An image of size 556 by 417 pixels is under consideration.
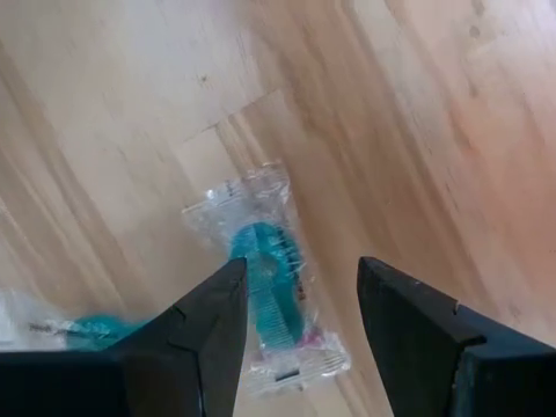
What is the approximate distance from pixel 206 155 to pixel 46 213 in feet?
0.211

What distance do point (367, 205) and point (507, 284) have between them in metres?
0.058

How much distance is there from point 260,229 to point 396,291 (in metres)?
0.063

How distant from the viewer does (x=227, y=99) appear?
0.130 m

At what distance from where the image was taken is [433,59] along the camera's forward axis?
0.126 meters

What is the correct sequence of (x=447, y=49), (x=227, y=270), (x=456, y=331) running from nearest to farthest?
1. (x=456, y=331)
2. (x=227, y=270)
3. (x=447, y=49)

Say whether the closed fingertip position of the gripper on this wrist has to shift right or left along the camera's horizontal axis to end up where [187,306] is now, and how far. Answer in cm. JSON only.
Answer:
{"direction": "left", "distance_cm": 2.7}

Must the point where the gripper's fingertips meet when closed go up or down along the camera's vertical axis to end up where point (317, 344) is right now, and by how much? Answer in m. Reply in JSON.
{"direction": "down", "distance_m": 0.032}

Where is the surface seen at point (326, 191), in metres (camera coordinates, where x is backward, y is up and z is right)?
(-0.133, 0.006, 0.017)

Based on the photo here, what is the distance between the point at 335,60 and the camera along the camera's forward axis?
0.128 metres

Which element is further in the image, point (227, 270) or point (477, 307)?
point (477, 307)

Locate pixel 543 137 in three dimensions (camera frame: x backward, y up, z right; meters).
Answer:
(-0.128, 0.024, 0.090)

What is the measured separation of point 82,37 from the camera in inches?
5.11

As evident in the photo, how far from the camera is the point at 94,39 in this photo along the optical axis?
130 mm

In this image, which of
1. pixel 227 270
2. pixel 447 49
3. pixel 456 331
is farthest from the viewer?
pixel 447 49

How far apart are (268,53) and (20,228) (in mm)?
112

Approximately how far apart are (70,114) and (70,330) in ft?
0.267

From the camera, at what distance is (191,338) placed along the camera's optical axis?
0.061 meters

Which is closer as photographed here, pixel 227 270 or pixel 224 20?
pixel 227 270

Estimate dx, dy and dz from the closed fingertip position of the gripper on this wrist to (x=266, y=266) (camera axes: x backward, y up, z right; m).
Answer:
(-0.025, -0.002, -0.013)

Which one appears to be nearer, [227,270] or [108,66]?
[227,270]

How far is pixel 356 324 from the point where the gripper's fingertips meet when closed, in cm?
4.2

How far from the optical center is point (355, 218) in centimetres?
13.3

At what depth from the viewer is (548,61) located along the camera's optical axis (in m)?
0.125

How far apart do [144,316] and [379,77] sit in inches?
4.77

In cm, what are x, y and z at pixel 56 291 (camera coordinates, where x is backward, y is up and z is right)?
(-14.1, -3.1, -8.4)

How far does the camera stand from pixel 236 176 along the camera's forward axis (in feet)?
0.438
